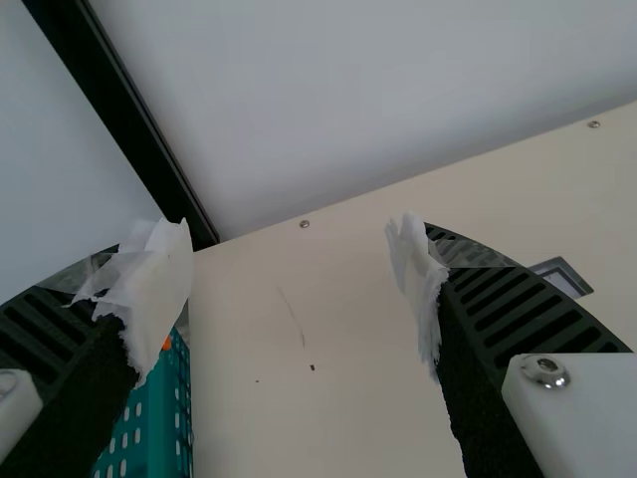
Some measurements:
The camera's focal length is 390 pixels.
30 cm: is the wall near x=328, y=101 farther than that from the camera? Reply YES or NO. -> YES
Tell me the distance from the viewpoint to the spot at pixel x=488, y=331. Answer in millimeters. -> 81
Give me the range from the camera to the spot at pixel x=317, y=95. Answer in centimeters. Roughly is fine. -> 51
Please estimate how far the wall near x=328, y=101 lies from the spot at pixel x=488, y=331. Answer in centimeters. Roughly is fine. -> 48
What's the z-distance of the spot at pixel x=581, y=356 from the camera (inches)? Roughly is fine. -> 3
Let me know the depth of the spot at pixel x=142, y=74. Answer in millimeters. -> 437
